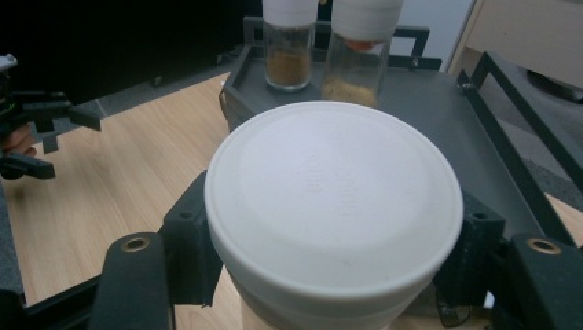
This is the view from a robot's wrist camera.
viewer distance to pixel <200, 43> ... 1.683 m.
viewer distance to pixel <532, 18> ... 1.100 m.
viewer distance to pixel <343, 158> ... 0.082 m.
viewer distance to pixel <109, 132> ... 0.558 m.
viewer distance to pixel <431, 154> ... 0.083 m.
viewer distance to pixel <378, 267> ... 0.061 m.
